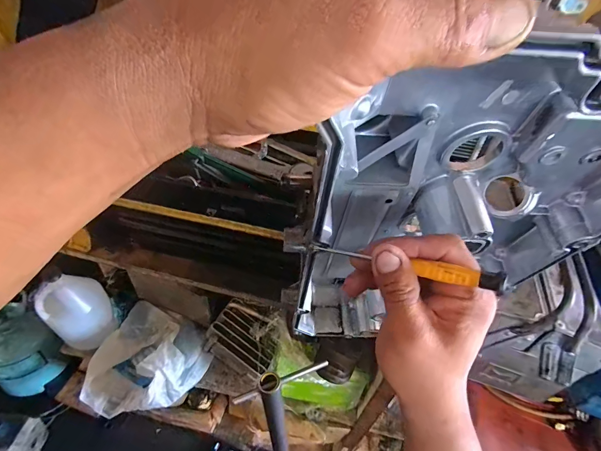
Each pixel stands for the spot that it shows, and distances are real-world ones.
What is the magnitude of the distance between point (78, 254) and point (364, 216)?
1.880 ft

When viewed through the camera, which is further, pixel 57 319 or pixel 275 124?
pixel 57 319

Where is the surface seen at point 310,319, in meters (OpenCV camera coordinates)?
(0.016, 0.154, 0.528)

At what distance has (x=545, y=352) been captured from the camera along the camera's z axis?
1.351ft

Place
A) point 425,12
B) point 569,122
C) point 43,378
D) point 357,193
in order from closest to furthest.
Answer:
point 425,12 → point 569,122 → point 357,193 → point 43,378

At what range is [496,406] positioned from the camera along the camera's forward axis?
0.84m

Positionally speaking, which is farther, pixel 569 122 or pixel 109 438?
pixel 109 438

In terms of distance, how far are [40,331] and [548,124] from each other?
143.6 centimetres

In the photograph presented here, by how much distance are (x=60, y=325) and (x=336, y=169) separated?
97.8 centimetres

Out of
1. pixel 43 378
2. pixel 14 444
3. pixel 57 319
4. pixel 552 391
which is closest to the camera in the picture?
pixel 552 391

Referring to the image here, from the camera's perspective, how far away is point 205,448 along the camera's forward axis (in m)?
1.18

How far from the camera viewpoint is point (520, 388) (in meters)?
0.48

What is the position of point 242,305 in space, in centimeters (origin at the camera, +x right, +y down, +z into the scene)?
(-16.1, 22.3, 89.2)

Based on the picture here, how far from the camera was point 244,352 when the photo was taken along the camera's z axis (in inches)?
33.62

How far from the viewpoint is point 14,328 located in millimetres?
1086

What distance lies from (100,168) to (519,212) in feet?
0.96

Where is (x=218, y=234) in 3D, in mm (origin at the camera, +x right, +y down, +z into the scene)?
(-165, 18, 643)

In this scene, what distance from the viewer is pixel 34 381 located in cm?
115.1

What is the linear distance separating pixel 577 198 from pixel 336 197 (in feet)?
0.64

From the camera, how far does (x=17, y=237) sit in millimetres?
108

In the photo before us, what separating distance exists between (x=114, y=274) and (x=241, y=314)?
1.607 feet

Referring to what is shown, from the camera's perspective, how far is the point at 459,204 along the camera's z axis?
10.10 inches

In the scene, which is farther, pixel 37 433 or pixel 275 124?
pixel 37 433
